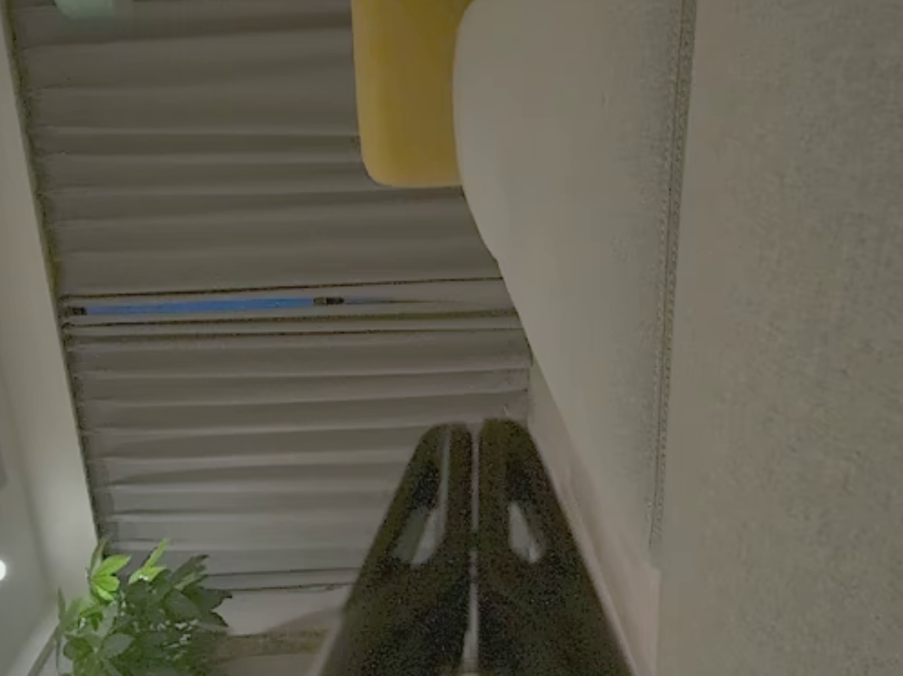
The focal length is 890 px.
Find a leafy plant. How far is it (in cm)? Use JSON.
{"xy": [138, 638], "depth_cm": 344.6}
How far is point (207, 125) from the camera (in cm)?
364.2
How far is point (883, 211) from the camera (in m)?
0.212
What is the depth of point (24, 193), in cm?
363.4
